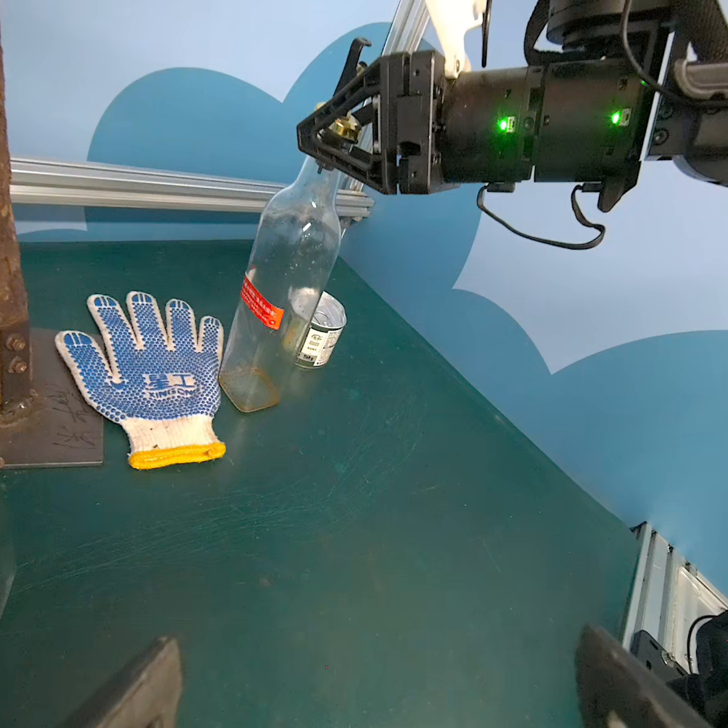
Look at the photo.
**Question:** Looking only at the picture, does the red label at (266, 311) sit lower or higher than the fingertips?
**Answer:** Higher.

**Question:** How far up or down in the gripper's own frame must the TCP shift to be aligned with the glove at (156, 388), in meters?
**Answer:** 0.069 m down.

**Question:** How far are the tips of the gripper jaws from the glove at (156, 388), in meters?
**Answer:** ~0.344 m.

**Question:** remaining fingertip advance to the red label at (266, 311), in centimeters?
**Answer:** ~27.7 cm.

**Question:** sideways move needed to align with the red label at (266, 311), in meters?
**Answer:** 0.094 m left.

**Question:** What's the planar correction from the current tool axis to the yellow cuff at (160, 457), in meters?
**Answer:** 0.175 m left, 0.098 m down.

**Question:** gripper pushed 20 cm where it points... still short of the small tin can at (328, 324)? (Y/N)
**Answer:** Y.

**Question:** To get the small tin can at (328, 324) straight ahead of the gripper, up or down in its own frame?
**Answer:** Down.

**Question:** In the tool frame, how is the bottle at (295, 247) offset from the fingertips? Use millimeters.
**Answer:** 64 mm left, 44 mm up, 268 mm forward.

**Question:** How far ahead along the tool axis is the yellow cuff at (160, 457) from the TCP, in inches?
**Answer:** ~8.4 in.

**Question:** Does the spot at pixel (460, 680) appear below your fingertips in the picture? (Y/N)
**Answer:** Y.

